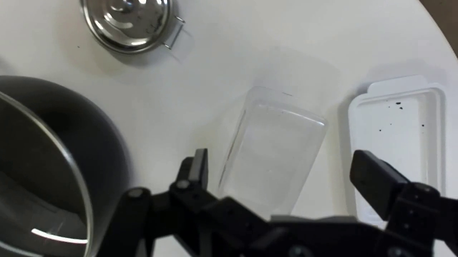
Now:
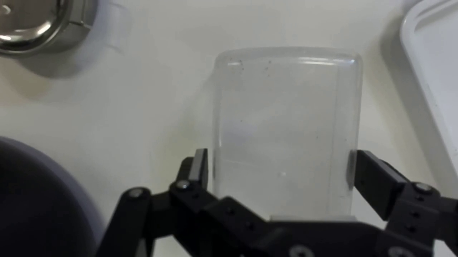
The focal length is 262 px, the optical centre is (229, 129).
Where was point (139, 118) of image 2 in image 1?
[179, 108]
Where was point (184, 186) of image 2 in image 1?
on the gripper
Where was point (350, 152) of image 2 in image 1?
[301, 166]
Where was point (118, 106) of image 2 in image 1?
[168, 96]
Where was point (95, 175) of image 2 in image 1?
[137, 136]
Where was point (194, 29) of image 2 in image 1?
[232, 64]
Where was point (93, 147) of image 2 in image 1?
[141, 117]
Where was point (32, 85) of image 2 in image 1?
[111, 65]
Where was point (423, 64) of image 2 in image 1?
[357, 126]
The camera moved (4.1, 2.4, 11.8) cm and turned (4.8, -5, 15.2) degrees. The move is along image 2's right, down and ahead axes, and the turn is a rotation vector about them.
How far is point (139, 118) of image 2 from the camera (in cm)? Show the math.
Match in image 1: (179, 108)
Lens distortion: small
Corrected for the turn = (179, 108) rotated by (-4.8, 5, -15.2) degrees = (201, 141)
Shift in x = 201 − 139 = 62 px
Pixels from centre = 201 − 229 = -28 px
Depth = (focal length × move right − pixels from centre × move ahead) ÷ shift = (262 × 4.1 − (-28) × 11.8) ÷ 62 = (1074.2 − (-330.4)) ÷ 62 = 1404.6 ÷ 62 = 22.7 cm
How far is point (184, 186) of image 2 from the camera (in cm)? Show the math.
Match in image 1: it moves with the camera, so can't triangulate
Depth by eye ≈ 11.5 cm
